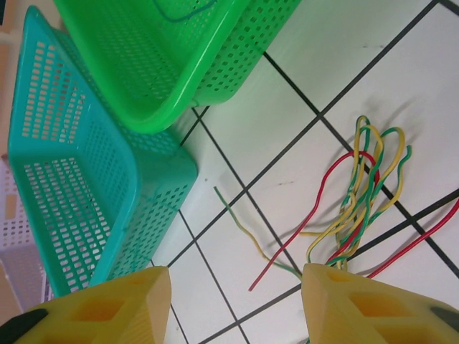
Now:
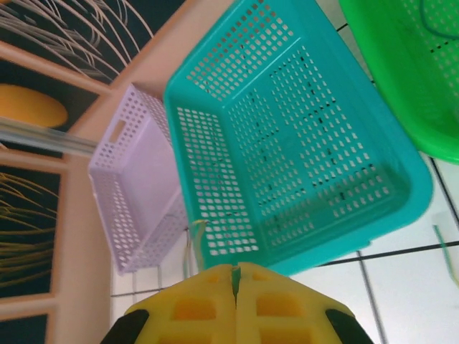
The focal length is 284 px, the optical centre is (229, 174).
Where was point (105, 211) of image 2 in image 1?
[19, 287]
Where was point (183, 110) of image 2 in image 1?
[32, 165]
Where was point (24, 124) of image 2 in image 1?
out of view
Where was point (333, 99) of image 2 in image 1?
hidden
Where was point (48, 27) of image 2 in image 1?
out of view
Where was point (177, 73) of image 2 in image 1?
[10, 135]
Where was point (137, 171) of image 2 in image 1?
hidden
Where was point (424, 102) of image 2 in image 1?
[163, 85]
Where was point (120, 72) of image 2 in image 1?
out of view
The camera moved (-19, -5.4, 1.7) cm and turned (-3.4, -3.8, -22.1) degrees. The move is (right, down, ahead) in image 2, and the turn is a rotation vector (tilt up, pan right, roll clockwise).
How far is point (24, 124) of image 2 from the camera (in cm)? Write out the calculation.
In image 1: out of view, so can't triangulate
Depth ≈ 72.1 cm
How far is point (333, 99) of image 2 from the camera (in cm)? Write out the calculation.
In image 1: hidden, so can't triangulate
Depth ≈ 37.6 cm
